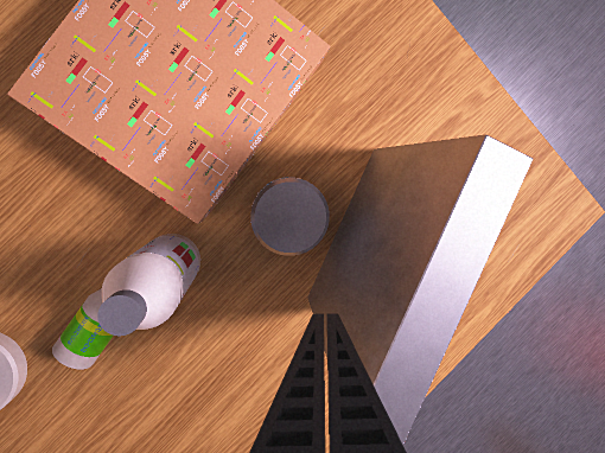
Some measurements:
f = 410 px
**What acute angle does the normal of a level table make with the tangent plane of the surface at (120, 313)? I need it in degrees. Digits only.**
90

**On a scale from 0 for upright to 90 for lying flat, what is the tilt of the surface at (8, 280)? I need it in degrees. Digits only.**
90

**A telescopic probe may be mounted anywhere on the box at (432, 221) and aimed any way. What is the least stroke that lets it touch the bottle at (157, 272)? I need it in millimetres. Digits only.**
128

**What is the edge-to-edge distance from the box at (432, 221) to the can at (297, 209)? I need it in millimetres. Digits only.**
18

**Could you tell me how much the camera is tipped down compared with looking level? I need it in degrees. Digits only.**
80

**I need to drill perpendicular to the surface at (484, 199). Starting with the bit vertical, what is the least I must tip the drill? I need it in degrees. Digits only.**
0

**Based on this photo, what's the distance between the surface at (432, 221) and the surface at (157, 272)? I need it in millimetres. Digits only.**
225

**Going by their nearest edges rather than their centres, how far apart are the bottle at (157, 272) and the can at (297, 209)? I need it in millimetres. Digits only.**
67

